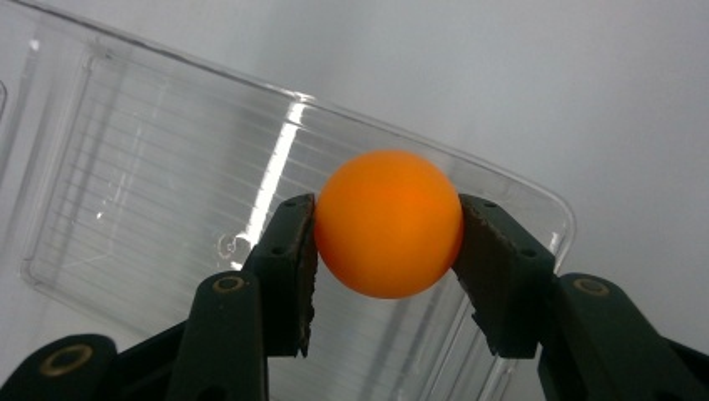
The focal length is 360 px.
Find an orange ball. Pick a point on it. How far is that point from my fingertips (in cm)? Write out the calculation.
Where the fingertips would meet: pixel (385, 224), depth ≈ 11.4 cm
Orange ball: pixel (387, 208), depth ≈ 7.5 cm
Ahead = object depth − fingertip depth = 7.5 − 11.4 = -3.9 cm
Right of the fingertips ≈ -0.3 cm
Down from the fingertips ≈ -0.6 cm
Distance = √(ahead² + right² + down²) = √((-3.9)² + (-0.3)² + (-0.6)²) = 4.0 cm
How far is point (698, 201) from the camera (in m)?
0.17
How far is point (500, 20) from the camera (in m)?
0.18
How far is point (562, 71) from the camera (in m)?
0.18
